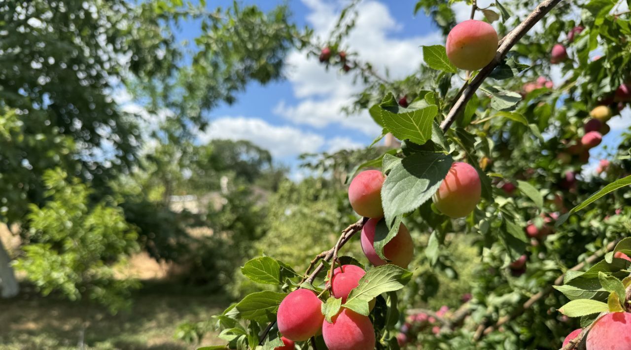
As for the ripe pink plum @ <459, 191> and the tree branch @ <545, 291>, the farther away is the tree branch.
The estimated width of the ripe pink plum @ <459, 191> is 40mm.
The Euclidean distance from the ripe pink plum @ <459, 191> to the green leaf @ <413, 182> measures 48mm.
